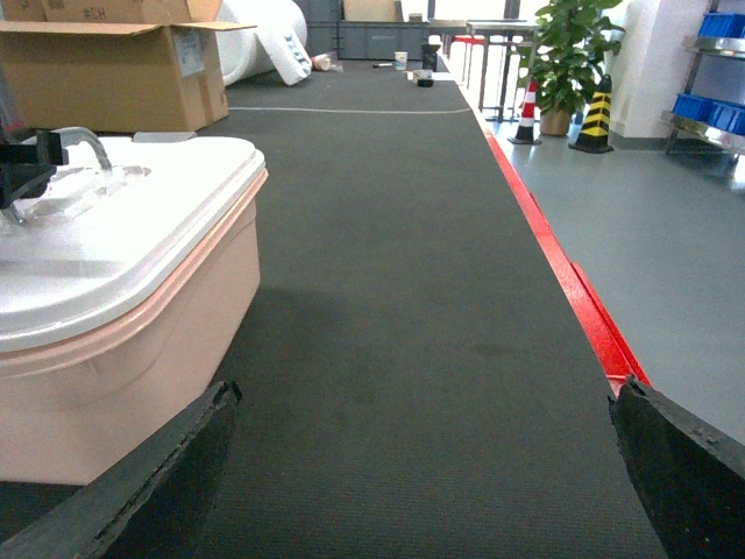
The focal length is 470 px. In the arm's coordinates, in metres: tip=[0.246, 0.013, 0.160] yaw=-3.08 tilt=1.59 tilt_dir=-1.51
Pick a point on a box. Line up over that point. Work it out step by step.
Box: at (153, 351)
Where the gripper would land: below the image
Error right in the image ≈ -0.147 m
Error up in the image ≈ 0.147 m
Image right, in the arm's axes = (cos(yaw), sin(yaw)) = (cos(-3.08), sin(-3.08)) = (-0.998, -0.062)
Image up, in the arm's axes = (-sin(yaw), cos(yaw)) = (0.062, -0.998)
Move = error right · image right + error up · image up = -0.147 · (-0.998, -0.062) + 0.147 · (0.062, -0.998) = (0.156, -0.138) m
Goal = tip + move = (0.246, 0.013) + (0.156, -0.138) = (0.402, -0.125) m
Distance to move = √(0.156² + (-0.138)²) = 0.208 m
Lined up before moving (within 0.02 m)? 0.208 ≥ 0.02, so no
